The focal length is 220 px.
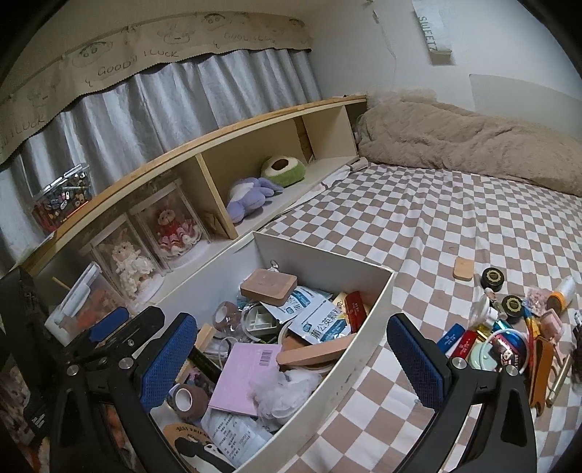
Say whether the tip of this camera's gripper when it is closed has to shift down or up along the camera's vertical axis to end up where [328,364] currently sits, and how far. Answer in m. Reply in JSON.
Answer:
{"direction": "down", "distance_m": 0.094}

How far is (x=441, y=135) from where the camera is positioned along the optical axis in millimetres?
643

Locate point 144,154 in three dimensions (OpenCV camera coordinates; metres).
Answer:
(-0.522, -0.339, 0.608)

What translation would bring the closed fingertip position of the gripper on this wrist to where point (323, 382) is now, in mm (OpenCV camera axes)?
(24, 72, 31)

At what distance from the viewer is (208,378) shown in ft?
0.77

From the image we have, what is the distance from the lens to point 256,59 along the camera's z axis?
0.78 m

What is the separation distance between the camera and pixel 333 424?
21.0 cm

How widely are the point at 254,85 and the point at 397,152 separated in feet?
2.30

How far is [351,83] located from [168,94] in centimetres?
95.7

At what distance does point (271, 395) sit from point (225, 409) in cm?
6.0

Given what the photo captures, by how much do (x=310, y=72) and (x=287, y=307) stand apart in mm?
1341

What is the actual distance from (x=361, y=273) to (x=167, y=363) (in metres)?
0.25

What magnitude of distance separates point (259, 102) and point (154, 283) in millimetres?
875

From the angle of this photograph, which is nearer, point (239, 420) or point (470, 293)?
point (239, 420)

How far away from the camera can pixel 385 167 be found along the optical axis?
80.4cm

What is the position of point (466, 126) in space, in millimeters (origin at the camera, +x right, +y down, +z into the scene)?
(682, -489, 579)

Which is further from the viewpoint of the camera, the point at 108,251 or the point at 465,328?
the point at 108,251

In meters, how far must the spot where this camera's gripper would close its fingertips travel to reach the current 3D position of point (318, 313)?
0.16

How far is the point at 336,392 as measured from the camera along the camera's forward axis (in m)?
0.20

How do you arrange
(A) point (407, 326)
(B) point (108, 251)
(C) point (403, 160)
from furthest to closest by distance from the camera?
1. (C) point (403, 160)
2. (B) point (108, 251)
3. (A) point (407, 326)

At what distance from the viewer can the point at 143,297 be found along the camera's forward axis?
47.4 cm

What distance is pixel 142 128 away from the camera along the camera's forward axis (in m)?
0.57

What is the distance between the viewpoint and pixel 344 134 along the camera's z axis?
0.90 m

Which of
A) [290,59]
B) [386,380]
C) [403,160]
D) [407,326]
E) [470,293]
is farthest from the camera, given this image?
[290,59]

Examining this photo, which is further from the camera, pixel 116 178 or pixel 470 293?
pixel 116 178

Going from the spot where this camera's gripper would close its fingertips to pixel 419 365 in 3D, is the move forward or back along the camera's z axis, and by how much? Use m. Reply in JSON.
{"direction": "back", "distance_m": 0.059}

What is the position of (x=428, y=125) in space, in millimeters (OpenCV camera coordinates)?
(530, -492, 662)
